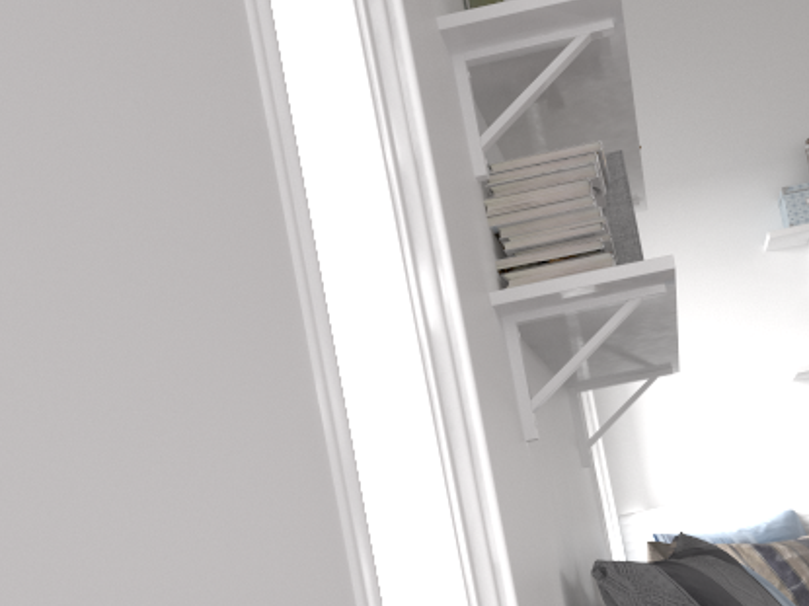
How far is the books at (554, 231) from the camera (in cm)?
284.5
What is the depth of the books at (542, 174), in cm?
284.4
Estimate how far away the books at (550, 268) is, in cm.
283.2
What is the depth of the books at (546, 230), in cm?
285.3
